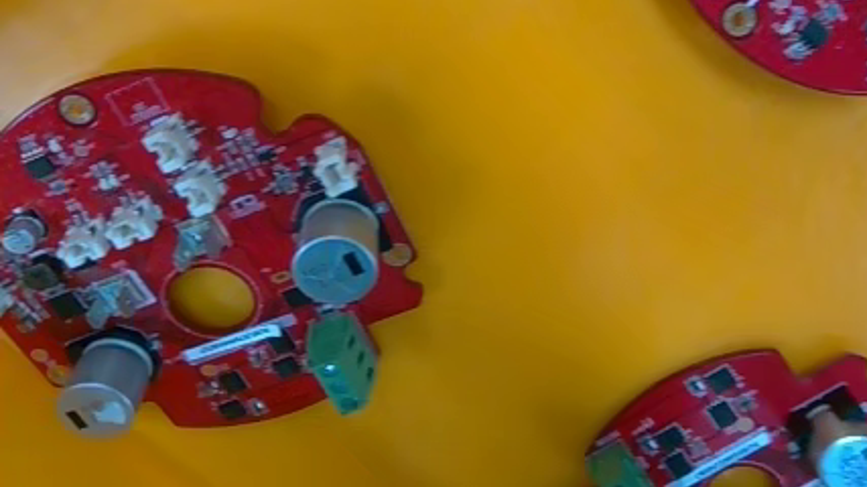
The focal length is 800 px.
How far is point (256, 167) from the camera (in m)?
0.16
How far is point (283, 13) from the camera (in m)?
0.16
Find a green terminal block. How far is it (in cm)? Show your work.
Location: (344, 358)
Edges: (318, 322), (369, 398)
Apparent size = √((369 - 318)² + (398 - 322)²) = 92 px
Actual size ≈ 2.0 cm
Distance from the camera = focal length · actual size / apparent size = 800 · 2.0 / 92 = 17.4 cm
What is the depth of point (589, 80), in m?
0.17
